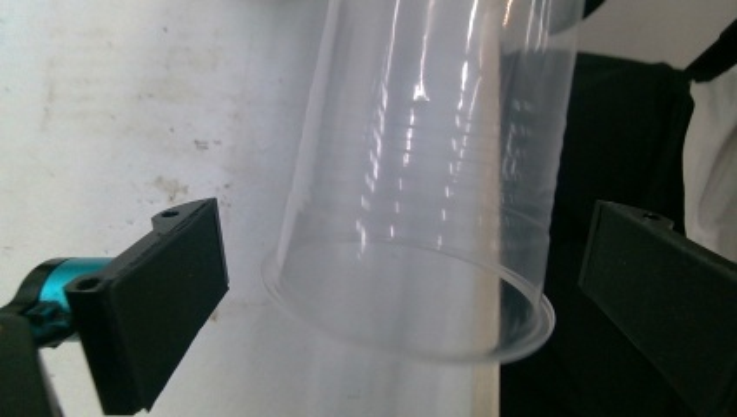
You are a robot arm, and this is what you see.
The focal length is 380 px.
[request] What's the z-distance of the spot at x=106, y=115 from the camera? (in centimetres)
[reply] 22.8 centimeters.
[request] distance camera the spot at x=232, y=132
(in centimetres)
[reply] 22.6 centimeters.
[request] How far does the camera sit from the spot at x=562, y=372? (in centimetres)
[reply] 29.8 centimeters.
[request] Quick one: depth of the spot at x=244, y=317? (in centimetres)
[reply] 20.4 centimeters.
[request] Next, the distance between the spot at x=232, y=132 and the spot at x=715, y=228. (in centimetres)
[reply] 38.1 centimeters.
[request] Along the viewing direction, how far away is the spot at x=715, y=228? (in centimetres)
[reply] 30.8 centimeters.
